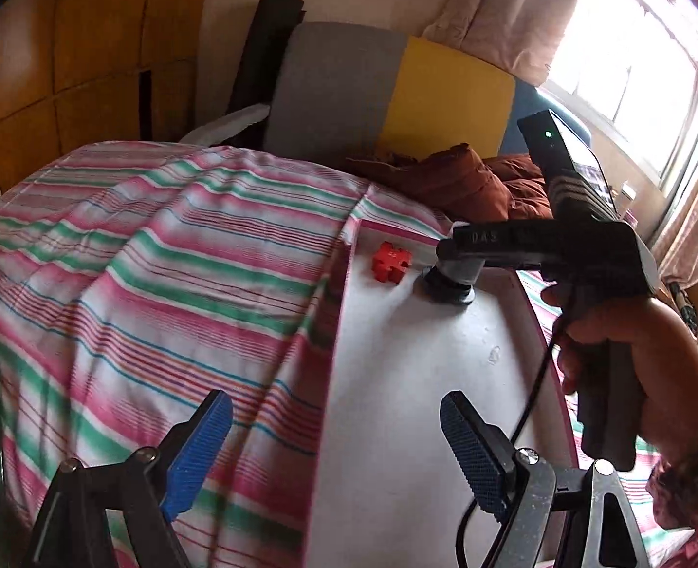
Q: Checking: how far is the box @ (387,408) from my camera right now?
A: 18.5 cm
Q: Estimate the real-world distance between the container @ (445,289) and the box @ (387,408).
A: 13.1 cm
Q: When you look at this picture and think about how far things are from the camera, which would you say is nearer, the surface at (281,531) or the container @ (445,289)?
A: the surface at (281,531)
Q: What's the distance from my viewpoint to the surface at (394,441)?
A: 16.9 cm
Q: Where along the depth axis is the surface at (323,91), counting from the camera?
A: 82.2 cm
